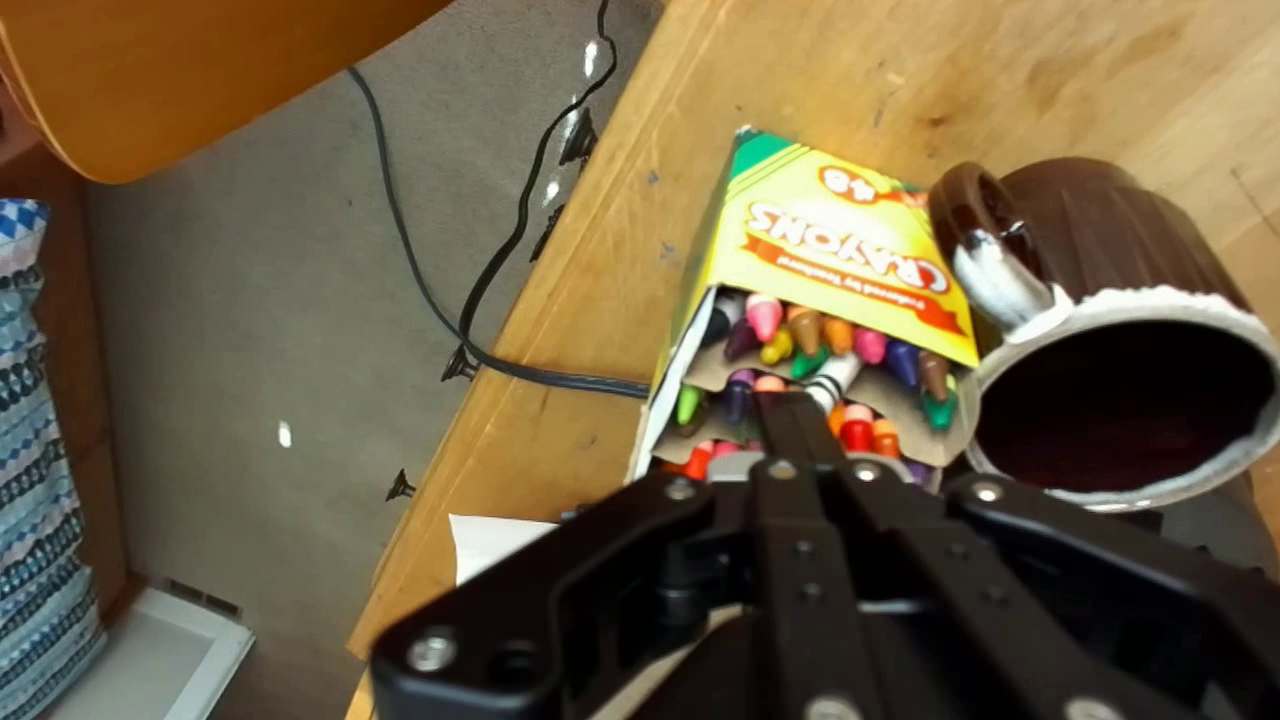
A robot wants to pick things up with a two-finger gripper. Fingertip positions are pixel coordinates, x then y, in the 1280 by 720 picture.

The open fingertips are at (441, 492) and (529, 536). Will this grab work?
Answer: Yes

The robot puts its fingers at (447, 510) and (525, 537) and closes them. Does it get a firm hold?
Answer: Yes

